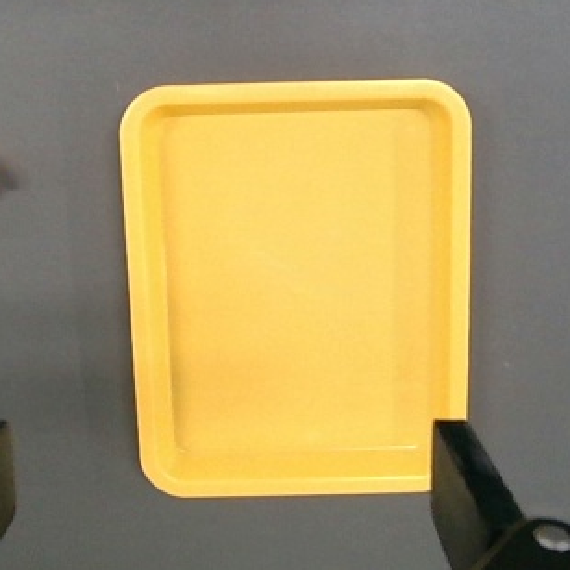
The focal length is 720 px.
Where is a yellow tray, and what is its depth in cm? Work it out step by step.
Pixel: (297, 210)
Edges: (294, 84), (304, 493)
Span in the image = sqrt((304 - 294)**2 + (493 - 84)**2) = 409 px
Actual span ~ 33.1 cm
Distance from the camera = focal length * actual span / span in the image = 720 * 33.1 / 409 = 58.3 cm
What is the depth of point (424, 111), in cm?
55.9
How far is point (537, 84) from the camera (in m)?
0.559
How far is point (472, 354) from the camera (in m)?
0.593
